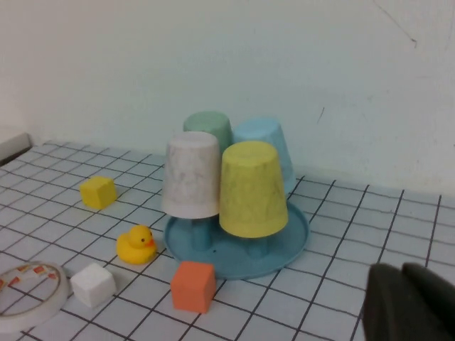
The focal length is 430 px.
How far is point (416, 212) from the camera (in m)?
0.505
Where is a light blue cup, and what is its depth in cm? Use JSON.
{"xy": [264, 129], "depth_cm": 45.1}
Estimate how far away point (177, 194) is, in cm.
44.5
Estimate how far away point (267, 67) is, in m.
0.557
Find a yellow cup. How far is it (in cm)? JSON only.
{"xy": [253, 209], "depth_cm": 39.0}
